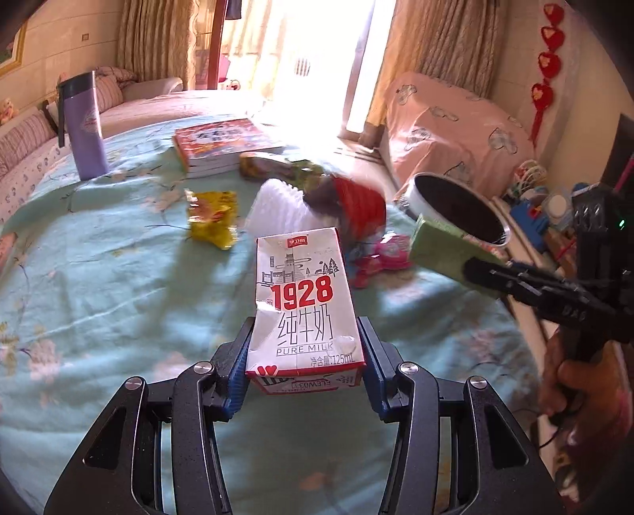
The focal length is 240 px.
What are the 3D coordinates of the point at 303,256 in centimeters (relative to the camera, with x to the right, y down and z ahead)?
(-0.1, -0.2, 12.4)

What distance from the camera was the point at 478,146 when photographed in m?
1.003

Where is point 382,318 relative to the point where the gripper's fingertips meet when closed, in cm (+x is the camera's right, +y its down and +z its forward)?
(6.6, 1.4, 6.5)

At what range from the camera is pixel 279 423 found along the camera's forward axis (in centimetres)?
13.1

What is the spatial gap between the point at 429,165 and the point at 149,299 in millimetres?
1296

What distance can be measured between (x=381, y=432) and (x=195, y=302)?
0.565ft

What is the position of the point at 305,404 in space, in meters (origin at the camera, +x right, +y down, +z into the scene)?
(0.000, 0.095, 0.142)

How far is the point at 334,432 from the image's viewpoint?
0.130 meters

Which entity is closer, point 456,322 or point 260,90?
point 456,322

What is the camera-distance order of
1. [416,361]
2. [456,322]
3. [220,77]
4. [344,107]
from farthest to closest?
[220,77]
[344,107]
[456,322]
[416,361]

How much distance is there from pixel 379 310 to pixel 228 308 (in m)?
0.126

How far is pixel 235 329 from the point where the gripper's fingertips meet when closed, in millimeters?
69

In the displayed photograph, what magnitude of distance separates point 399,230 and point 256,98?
1.865 meters

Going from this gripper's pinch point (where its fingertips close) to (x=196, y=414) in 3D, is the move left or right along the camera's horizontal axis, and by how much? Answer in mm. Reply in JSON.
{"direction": "left", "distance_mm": 30}

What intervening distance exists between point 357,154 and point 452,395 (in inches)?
82.47

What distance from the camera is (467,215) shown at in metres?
0.411

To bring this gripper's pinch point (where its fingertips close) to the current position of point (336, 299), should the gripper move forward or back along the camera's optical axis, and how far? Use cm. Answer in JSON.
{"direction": "back", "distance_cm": 2.7}

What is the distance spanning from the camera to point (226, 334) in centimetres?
16.9

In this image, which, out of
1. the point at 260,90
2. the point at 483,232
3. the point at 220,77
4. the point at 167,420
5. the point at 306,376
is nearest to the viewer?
the point at 167,420

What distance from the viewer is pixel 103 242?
20.7 cm

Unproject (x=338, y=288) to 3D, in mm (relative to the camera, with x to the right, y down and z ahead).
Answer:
(15, 13, 108)

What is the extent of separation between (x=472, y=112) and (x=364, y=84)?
1.053 meters

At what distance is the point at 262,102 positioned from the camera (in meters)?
1.678

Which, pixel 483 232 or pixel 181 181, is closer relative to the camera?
pixel 181 181

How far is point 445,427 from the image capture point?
0.130 meters

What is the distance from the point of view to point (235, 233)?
246 mm

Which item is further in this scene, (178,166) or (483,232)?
(483,232)
